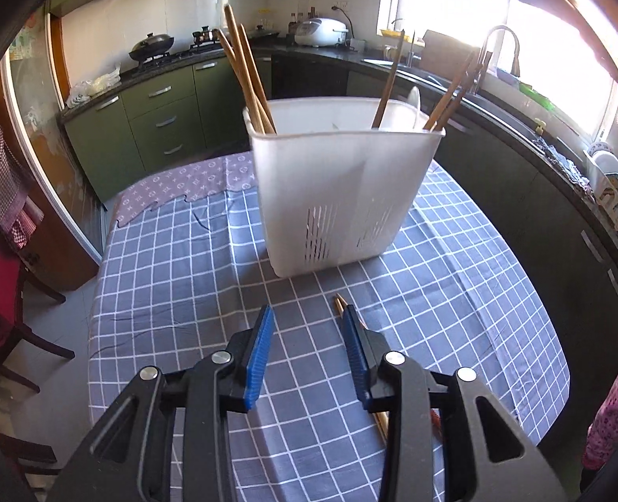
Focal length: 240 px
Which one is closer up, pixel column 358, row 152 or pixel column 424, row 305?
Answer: pixel column 358, row 152
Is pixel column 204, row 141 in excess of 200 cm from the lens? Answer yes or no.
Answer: no
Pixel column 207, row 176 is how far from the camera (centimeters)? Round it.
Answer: 35
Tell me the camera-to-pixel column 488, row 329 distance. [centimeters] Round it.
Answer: 22
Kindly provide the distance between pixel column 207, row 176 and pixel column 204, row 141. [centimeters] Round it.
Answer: 146
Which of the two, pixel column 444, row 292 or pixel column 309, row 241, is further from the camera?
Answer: pixel column 444, row 292
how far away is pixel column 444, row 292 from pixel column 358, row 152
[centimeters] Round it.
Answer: 20
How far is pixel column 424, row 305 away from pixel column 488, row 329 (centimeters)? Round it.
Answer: 9
